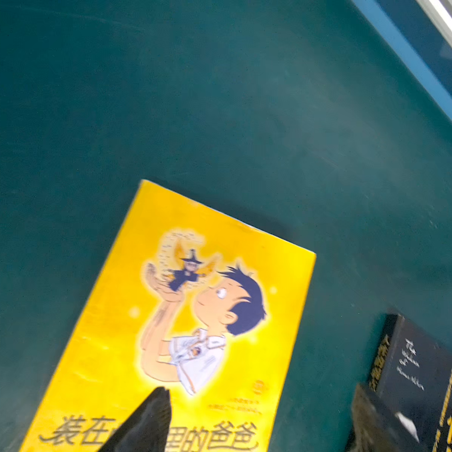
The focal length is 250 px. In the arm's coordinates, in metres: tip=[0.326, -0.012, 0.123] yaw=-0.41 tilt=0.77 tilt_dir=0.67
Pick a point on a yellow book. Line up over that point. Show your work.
Yellow book: at (178, 313)
Going straight down, the gripper lands at: (204, 330)
Gap right in the image: about -0.019 m
Gap up in the image: about 0.012 m
Image right, in the arm's axes = (cos(yaw), sin(yaw)) = (cos(-0.41), sin(-0.41)) = (0.917, -0.399)
Image up, in the arm's axes = (-sin(yaw), cos(yaw)) = (0.399, 0.917)
Move = gap right * image right + gap up * image up = -0.019 * (0.917, -0.399) + 0.012 * (0.399, 0.917) = (-0.013, 0.019) m
Target = tip + move = (0.326, -0.012) + (-0.013, 0.019) = (0.313, 0.007) m
Length of the move = sqrt((-0.013)^2 + 0.019^2) = 0.023 m
Lined up already (within 0.02 m)? 0.023 >= 0.02, so no
